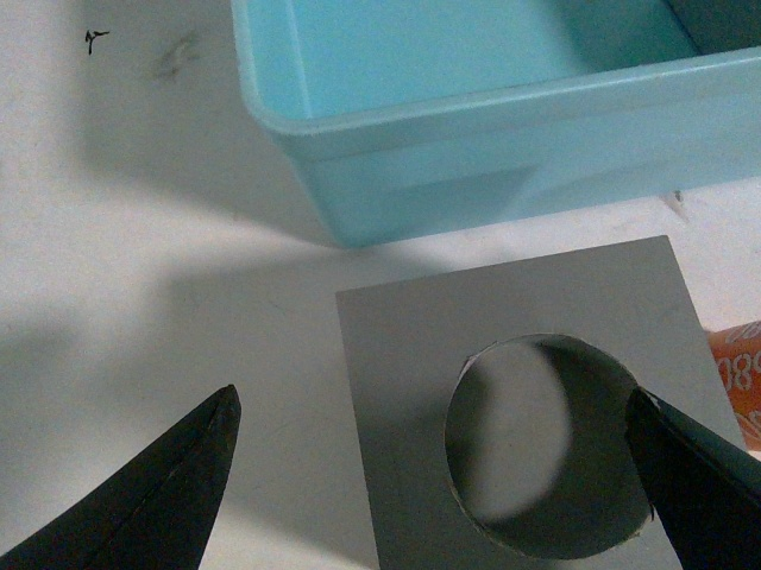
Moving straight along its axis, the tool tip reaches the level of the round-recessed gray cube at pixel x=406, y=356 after 0.5 inches.
